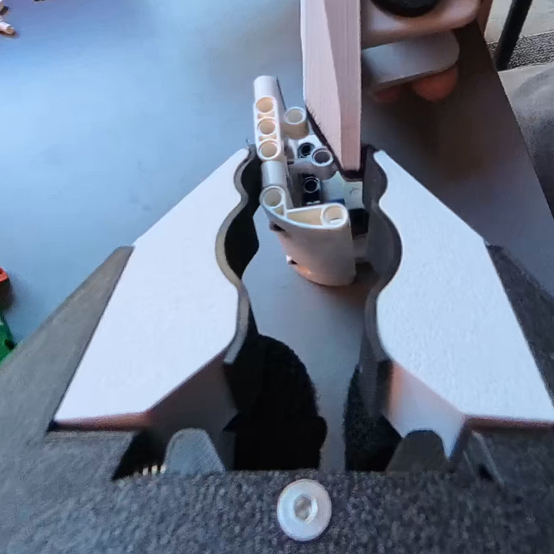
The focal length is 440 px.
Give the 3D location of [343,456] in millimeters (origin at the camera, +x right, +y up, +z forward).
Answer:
(22, -55, 154)

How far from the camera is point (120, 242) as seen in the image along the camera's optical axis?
0.193 meters

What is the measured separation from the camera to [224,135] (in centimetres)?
19.8

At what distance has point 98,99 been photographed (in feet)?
0.721

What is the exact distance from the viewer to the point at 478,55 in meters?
0.181

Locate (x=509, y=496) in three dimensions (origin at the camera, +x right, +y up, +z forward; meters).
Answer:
(0.027, -0.024, 0.054)

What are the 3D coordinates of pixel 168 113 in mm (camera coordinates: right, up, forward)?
(-52, 81, 208)

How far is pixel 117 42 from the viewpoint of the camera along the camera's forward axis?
0.230m

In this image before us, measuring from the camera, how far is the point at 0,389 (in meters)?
0.074

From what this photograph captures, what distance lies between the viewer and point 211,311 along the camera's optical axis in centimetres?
8.3

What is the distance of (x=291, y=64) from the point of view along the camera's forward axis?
7.94 inches

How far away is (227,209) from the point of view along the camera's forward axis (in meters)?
0.105
